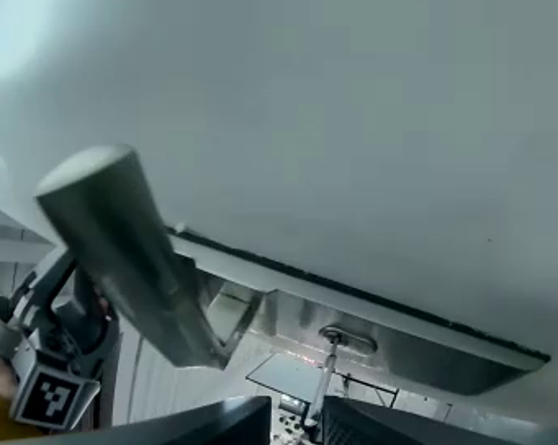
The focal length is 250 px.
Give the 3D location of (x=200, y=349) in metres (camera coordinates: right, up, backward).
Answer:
(-0.038, -0.057, -0.102)

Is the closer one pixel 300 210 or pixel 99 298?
pixel 300 210

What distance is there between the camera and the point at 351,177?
89mm

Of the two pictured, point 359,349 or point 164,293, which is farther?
point 359,349

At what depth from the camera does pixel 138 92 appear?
0.104 m

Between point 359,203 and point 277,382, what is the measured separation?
2.175 metres

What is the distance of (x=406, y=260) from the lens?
100mm

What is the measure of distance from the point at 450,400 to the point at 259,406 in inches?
7.19

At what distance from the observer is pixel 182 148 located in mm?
114

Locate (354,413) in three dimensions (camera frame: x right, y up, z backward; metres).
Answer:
(0.026, -0.065, -0.067)

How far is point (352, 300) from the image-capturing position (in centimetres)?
12.6

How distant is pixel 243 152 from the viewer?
0.337ft

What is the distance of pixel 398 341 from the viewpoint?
118 mm

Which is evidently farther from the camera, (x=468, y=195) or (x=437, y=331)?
(x=437, y=331)

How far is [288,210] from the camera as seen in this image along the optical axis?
0.367ft

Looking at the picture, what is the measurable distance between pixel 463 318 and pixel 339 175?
0.323ft

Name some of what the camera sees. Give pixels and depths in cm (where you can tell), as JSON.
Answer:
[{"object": "key", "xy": [328, 360]}, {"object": "door handle", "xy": [126, 252], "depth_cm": 6.0}]

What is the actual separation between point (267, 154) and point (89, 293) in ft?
0.761
